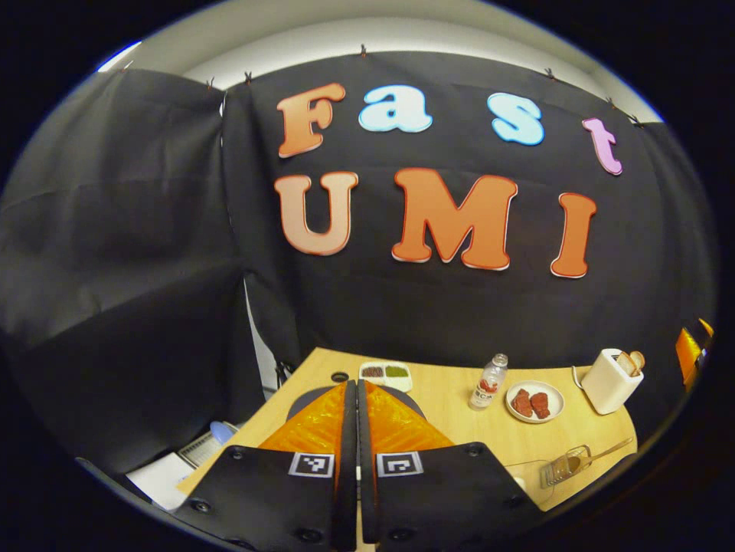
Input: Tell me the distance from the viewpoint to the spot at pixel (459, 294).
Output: 70.9 cm
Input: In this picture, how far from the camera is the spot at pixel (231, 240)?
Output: 91.9 cm
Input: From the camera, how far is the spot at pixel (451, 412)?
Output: 51.2 cm
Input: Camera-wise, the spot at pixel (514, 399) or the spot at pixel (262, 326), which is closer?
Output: The spot at pixel (514, 399)
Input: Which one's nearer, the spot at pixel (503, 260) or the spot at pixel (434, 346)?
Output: The spot at pixel (503, 260)
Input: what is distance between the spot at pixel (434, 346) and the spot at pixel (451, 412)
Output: 29.5 cm
